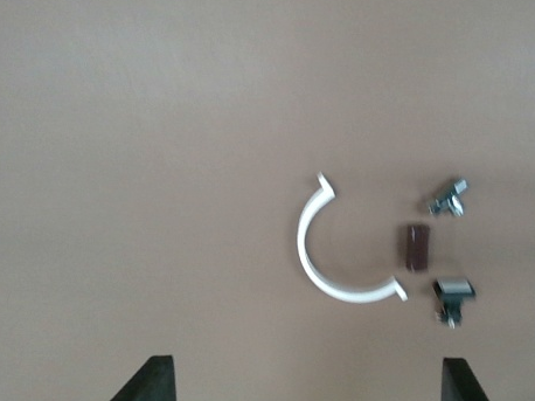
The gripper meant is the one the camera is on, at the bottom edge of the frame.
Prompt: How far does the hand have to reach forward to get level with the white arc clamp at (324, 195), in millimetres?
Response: 420

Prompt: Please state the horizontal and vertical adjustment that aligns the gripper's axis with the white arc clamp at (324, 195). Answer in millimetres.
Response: left by 6 and up by 46

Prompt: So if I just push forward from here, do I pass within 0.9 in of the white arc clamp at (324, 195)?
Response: No.

